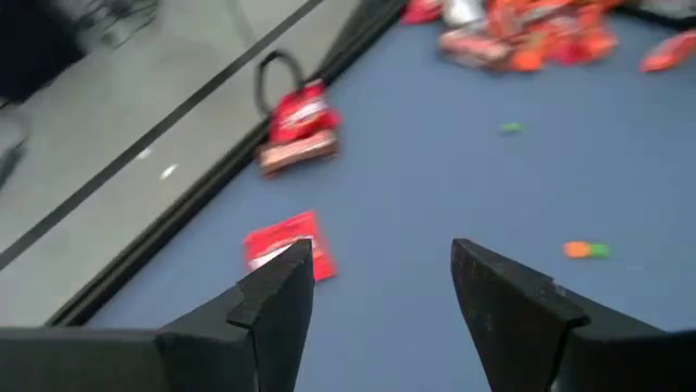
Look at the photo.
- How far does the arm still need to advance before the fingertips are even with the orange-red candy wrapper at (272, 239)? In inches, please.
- 8.7 in
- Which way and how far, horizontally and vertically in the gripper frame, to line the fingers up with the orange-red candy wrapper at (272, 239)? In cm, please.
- left: 8.9 cm / down: 10.3 cm
